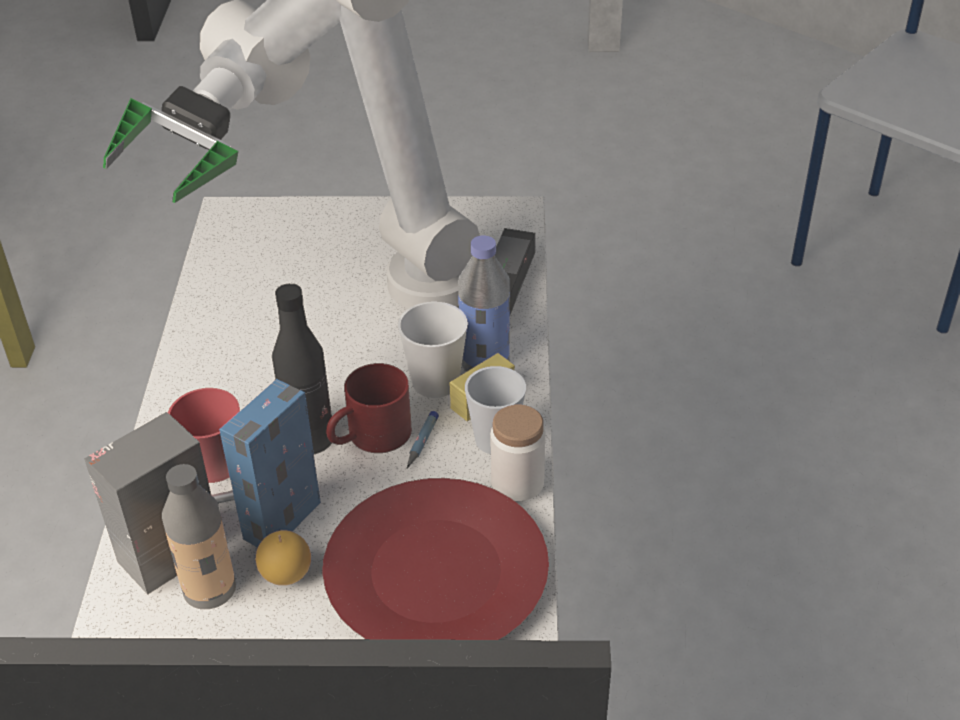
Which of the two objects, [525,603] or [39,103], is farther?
[39,103]

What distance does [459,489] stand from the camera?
4.931 feet

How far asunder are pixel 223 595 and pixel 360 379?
32.0 centimetres

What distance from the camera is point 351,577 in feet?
4.646

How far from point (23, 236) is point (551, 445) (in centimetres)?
212.9

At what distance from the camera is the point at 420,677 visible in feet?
2.660

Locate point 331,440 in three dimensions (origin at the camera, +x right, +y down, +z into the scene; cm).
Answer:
(-17.6, 9.5, 153.7)

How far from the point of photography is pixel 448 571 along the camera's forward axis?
142.9cm

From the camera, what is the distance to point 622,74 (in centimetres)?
380.6

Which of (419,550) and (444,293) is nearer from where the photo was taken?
(419,550)

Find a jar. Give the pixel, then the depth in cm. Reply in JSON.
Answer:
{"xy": [518, 452], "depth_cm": 144.8}

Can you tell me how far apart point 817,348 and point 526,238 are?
4.248ft

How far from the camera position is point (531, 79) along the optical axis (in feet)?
12.440

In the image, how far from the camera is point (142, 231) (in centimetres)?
326.7

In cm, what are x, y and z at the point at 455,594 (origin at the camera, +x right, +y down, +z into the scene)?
(-2.7, 25.4, 140.6)

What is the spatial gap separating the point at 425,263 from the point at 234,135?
6.741ft

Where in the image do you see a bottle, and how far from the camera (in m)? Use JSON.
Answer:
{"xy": [197, 541], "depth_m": 1.326}

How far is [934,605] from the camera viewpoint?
93.73 inches
